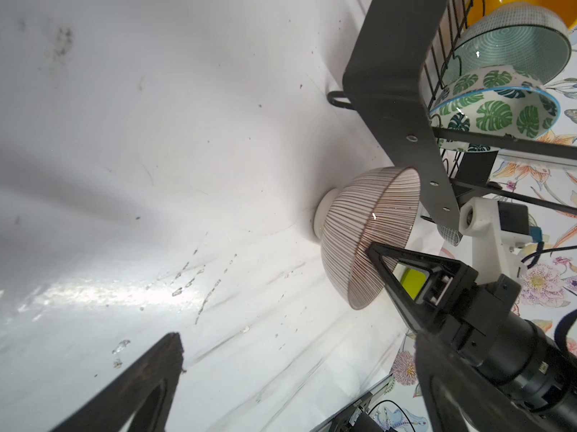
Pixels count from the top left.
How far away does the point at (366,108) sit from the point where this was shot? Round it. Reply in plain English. Maybe 16cm.
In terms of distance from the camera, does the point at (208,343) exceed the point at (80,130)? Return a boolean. true
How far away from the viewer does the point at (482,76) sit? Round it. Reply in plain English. 23cm.
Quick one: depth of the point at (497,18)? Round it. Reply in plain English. About 22cm from the camera.
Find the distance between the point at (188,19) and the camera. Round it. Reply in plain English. It's roughly 11cm from the lens.
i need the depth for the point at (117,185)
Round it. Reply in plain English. I'd say 11cm.
